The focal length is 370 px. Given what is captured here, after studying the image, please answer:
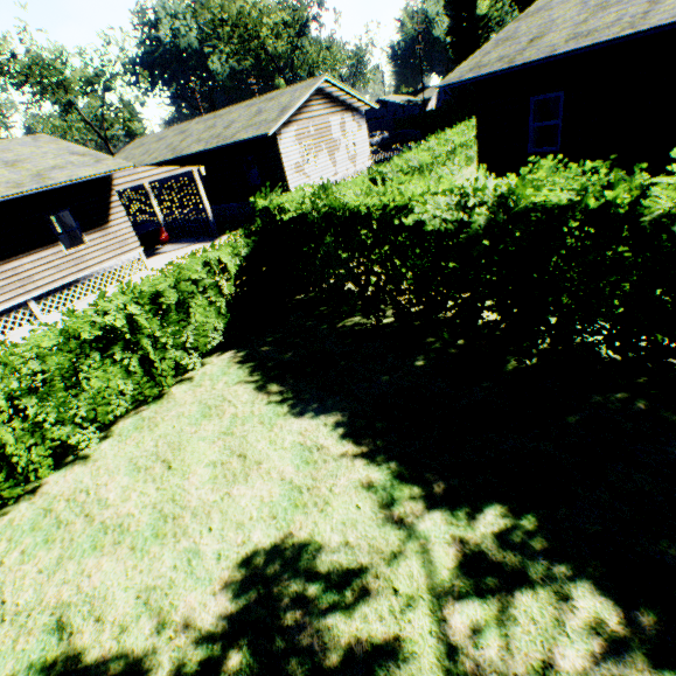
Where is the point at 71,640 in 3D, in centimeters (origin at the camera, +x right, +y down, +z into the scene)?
(-294, 333, 402)

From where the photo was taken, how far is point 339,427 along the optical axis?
6063mm

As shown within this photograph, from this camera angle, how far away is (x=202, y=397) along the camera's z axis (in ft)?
24.9

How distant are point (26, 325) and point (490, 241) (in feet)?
54.8

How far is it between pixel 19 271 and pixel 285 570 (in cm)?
1561

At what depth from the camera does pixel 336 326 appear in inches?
357

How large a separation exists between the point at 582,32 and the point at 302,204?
874 cm

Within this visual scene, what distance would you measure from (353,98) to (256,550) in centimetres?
2863

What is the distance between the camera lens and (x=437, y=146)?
59.6 feet

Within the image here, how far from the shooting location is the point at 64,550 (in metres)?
5.04

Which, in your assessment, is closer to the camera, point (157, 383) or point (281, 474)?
point (281, 474)

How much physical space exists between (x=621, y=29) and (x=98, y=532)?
1440cm

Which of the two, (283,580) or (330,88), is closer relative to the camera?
(283,580)

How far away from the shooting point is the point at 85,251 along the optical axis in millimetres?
15380

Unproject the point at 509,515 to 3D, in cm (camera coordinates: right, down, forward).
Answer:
(194, 201, 433)

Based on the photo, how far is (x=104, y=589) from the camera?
4.46m

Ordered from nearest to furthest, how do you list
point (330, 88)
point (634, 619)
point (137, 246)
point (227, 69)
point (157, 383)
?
1. point (634, 619)
2. point (157, 383)
3. point (137, 246)
4. point (330, 88)
5. point (227, 69)

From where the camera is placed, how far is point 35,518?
5.63 metres

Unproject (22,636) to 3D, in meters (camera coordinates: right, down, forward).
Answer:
(-3.60, 3.41, 4.15)

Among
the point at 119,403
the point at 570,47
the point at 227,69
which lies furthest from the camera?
the point at 227,69

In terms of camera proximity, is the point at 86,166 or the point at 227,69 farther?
the point at 227,69

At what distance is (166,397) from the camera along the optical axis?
25.8 ft

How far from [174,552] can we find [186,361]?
422 centimetres
